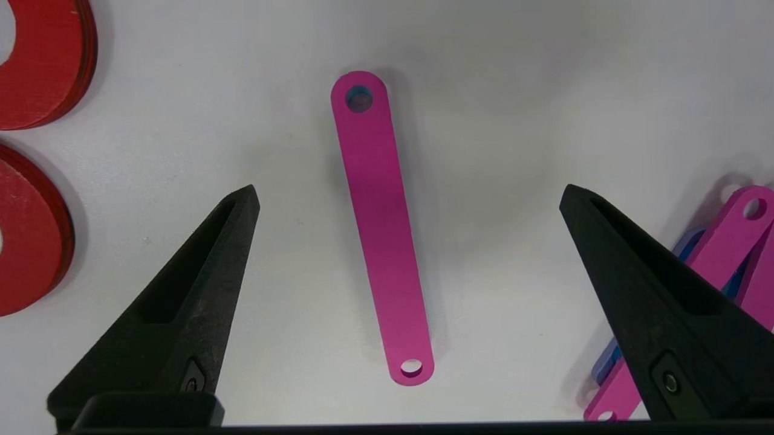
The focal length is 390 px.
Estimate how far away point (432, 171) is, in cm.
15.6
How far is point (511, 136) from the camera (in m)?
0.154
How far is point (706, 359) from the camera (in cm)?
6.7
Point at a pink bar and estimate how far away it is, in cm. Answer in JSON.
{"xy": [366, 136], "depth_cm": 13.9}
